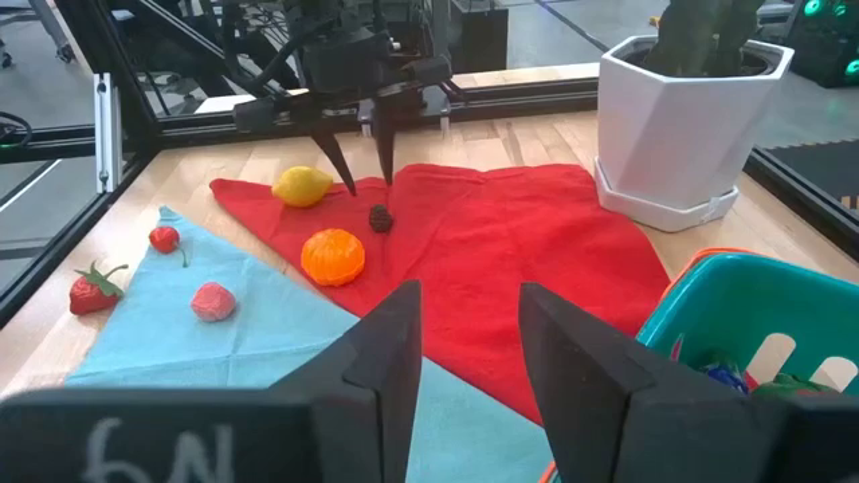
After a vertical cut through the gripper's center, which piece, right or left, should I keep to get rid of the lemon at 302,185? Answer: Right.
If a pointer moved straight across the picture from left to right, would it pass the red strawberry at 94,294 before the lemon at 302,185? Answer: Yes.
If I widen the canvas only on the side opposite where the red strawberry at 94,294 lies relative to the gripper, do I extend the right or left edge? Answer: Right.
